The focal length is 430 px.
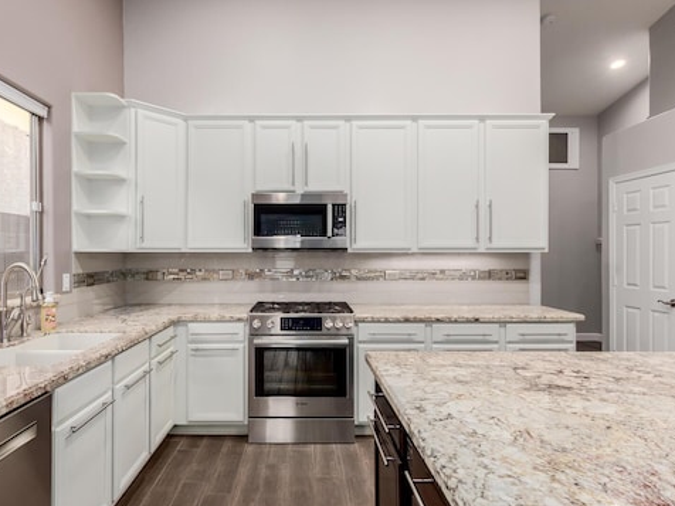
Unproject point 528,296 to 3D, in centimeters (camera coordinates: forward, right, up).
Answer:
(395, 167, -39)

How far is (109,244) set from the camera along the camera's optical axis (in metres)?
3.09

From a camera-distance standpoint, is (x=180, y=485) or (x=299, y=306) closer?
(x=180, y=485)

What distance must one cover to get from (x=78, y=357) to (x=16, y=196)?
1294mm

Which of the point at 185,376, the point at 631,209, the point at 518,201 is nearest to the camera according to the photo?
the point at 185,376

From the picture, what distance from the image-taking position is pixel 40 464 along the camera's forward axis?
1419 mm

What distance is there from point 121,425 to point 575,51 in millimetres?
6004

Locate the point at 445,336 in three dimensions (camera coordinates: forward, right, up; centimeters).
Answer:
(323, 79, -62)

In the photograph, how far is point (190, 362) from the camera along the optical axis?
122 inches

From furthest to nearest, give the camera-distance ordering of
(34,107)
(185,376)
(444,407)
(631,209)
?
(631,209) > (185,376) > (34,107) > (444,407)

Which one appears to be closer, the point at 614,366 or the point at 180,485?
the point at 614,366

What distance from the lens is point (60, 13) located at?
8.60 feet

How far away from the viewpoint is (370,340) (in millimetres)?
3189

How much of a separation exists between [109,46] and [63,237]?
5.57ft

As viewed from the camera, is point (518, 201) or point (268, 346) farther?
point (518, 201)

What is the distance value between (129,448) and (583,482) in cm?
225

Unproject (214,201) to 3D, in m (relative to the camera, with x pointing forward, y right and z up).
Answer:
(3.41, -1.01, 0.42)

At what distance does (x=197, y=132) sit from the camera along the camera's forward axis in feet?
11.1

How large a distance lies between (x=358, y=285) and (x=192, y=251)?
4.79ft

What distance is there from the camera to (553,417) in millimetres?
1128

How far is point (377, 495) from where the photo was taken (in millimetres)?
1888

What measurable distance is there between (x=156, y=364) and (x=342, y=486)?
4.52 ft

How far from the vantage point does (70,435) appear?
5.37ft
